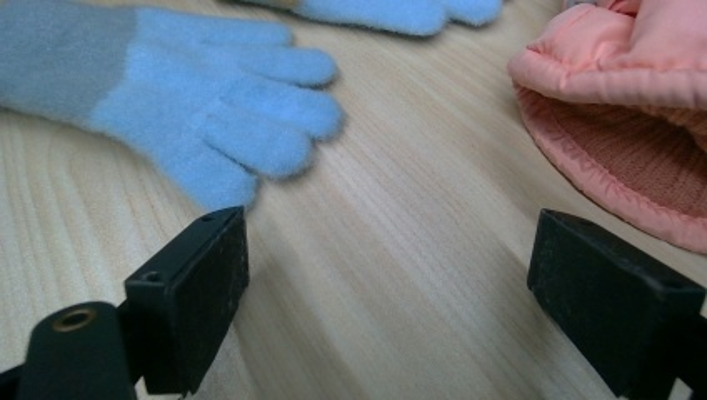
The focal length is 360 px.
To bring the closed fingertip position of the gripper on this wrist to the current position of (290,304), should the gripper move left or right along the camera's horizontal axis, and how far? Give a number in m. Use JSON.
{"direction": "left", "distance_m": 0.026}

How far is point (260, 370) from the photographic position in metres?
0.090

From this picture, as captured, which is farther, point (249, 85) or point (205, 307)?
point (249, 85)

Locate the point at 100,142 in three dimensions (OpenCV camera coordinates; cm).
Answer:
(-8.8, -2.0, 12.5)

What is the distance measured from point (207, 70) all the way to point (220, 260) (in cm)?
8.4

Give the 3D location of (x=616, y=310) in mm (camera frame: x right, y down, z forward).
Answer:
(45, 19, 62)

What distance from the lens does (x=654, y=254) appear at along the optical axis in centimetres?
10.5

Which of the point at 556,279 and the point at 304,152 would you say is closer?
the point at 556,279

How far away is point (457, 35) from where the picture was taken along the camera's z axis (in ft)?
0.500

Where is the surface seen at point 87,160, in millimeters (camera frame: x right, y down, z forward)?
(-90, -13, 121)

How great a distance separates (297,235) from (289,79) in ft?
0.196

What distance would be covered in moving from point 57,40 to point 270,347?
129 millimetres

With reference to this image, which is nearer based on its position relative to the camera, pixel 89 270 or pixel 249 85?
pixel 89 270

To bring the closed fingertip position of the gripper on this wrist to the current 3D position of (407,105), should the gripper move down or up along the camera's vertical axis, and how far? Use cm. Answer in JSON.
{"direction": "up", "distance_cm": 4.1}

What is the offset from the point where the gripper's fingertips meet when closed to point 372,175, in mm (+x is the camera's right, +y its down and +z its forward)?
(-2, -14, 6)

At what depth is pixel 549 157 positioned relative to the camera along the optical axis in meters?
0.121

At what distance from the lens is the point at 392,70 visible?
0.142 m

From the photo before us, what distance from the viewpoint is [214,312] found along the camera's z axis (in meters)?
0.071

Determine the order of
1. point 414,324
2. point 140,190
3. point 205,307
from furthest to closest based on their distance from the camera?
1. point 140,190
2. point 414,324
3. point 205,307

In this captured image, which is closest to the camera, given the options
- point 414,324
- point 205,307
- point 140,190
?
point 205,307

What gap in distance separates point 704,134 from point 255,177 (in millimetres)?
121

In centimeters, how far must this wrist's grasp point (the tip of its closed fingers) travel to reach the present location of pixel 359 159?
2.3

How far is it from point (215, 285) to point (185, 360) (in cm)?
1.5

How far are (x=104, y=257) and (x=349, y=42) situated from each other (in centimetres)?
11.8

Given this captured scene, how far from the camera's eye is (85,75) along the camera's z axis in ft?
0.394

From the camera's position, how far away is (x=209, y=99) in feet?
0.401

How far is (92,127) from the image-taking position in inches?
4.48
